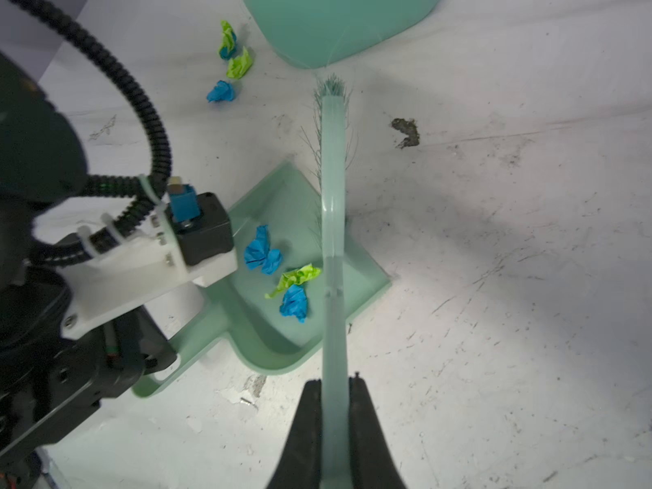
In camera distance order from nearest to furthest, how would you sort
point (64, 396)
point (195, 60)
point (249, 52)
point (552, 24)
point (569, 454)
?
point (64, 396)
point (569, 454)
point (552, 24)
point (249, 52)
point (195, 60)

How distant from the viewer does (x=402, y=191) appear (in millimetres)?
235

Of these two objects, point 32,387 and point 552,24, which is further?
point 552,24

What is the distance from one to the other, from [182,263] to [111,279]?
0.113 ft

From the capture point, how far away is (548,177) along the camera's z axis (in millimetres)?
206

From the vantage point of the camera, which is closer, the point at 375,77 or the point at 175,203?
the point at 175,203

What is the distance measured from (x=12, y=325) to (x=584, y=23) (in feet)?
1.362

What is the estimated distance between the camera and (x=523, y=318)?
0.646ft

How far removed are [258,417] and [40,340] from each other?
161 millimetres

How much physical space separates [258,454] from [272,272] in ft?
0.461

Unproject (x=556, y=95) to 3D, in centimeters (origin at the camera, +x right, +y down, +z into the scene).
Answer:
(18.5, -11.2, 21.3)

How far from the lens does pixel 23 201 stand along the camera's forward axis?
0.269 ft

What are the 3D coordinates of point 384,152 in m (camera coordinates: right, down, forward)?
(0.052, -0.078, 0.245)

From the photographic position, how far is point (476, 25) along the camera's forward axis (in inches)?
9.43

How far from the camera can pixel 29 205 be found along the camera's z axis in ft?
0.277

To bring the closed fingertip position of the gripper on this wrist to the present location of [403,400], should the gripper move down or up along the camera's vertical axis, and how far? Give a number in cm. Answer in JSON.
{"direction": "down", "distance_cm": 6.3}

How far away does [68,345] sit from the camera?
0.464ft

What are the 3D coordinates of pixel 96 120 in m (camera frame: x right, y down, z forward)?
(-0.297, -0.152, 0.359)

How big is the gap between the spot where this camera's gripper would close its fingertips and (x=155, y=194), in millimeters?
125

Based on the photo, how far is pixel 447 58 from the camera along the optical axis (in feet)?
0.795

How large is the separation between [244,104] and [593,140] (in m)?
0.314

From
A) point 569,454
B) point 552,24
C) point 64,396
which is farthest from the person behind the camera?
point 552,24

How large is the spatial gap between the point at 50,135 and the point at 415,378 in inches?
9.38

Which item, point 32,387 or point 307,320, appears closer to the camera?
point 32,387

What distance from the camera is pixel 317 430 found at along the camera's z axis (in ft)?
0.239

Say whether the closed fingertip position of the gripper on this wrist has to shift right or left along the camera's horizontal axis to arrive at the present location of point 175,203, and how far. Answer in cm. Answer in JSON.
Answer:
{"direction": "left", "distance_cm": 8.2}

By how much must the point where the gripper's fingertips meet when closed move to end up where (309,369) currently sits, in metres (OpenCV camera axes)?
(-0.015, 0.050, 0.137)
